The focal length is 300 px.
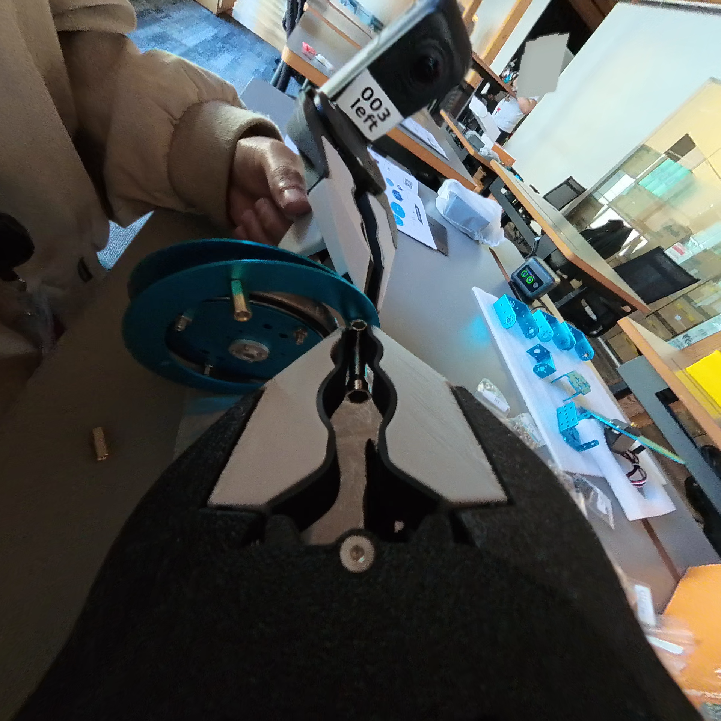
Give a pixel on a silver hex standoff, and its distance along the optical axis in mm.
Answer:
[358,389], 120 mm

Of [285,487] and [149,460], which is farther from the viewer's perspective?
[149,460]

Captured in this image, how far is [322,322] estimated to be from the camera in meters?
0.144

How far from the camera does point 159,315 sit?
121 millimetres

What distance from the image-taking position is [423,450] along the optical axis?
0.245 ft

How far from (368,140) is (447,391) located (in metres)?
0.225

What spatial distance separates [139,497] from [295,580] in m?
0.141

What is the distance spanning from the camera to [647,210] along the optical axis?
383.2 centimetres

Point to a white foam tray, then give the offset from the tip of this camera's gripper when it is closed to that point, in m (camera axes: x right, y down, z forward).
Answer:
[507, 351], offset (0.216, 0.002, 0.290)

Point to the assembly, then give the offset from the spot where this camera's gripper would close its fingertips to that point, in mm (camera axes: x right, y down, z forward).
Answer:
(195, 343), offset (-78, 7, -7)

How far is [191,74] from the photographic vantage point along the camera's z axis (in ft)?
0.735

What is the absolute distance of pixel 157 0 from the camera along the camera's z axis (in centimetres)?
267.4

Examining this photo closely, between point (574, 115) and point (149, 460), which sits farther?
point (574, 115)

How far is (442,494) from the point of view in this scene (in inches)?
2.56

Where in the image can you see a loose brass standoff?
(99,442)

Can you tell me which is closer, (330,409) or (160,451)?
(330,409)

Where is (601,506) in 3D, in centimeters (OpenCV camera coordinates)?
(26.4, 15.9, 33.1)

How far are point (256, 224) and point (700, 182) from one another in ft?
17.922

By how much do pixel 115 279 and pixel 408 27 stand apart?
9.21 inches

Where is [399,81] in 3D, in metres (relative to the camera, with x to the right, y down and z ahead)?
(0.025, -0.175, 0.190)

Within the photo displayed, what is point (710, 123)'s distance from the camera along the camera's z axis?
136.57 inches
